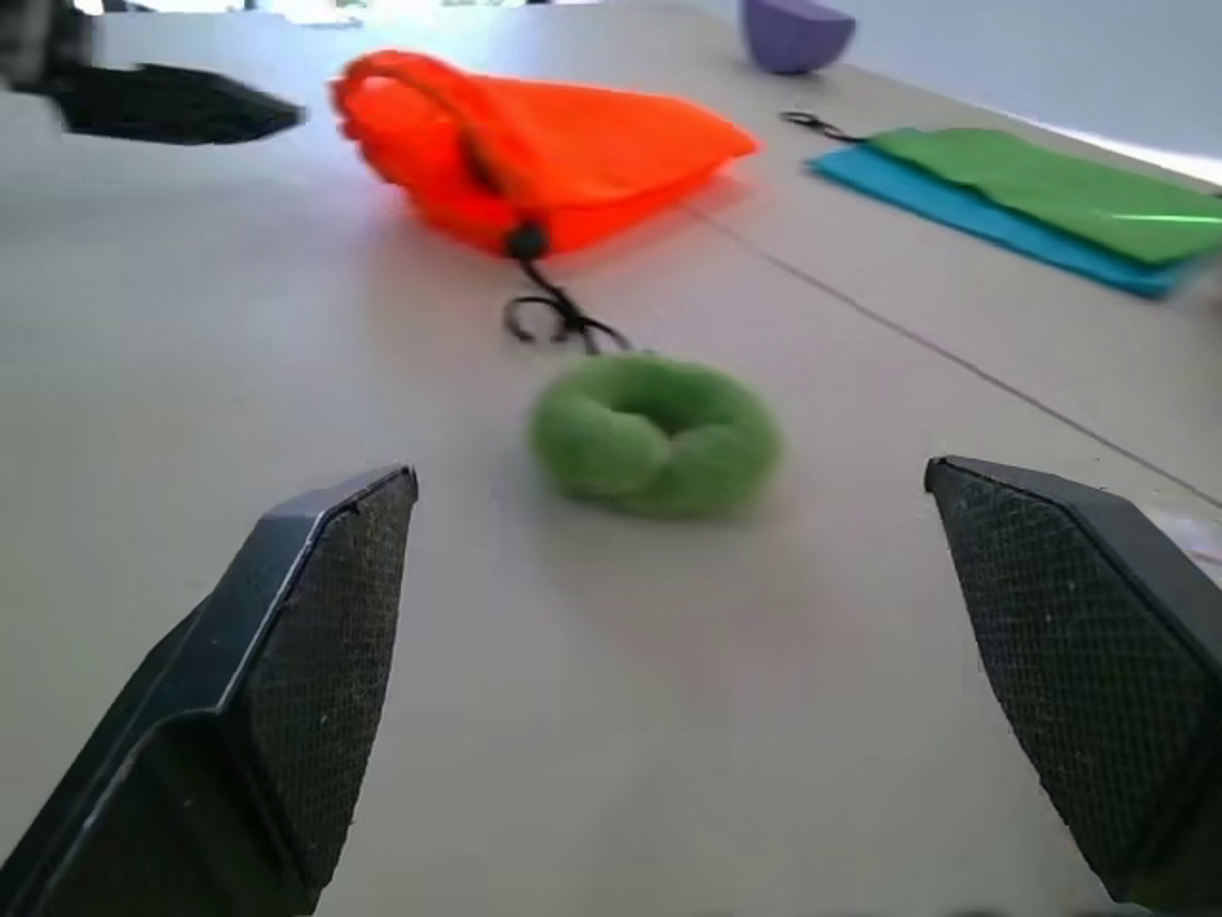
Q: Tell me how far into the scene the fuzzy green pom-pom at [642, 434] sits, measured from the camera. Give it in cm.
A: 19.1 centimetres
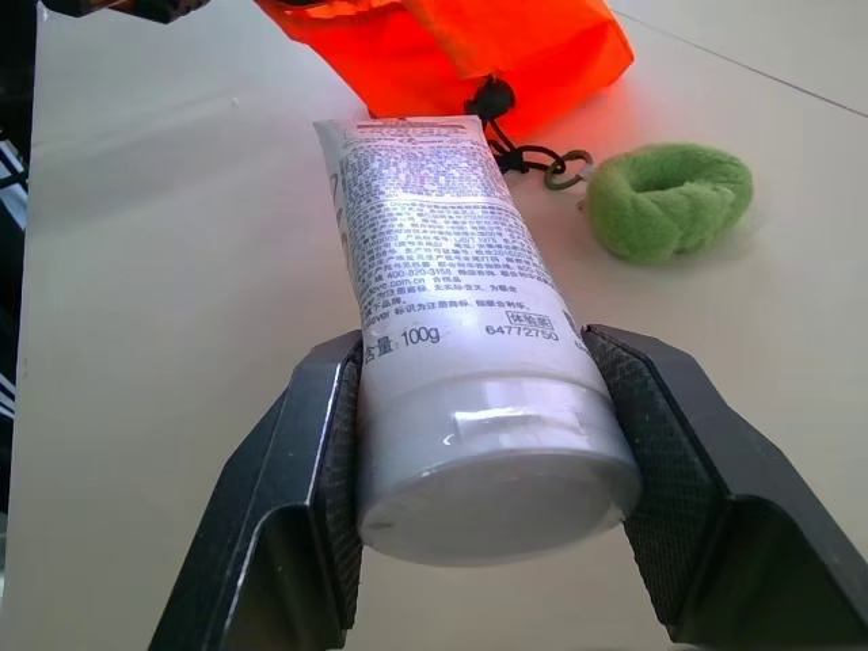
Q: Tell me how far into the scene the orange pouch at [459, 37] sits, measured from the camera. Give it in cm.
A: 20.9 centimetres
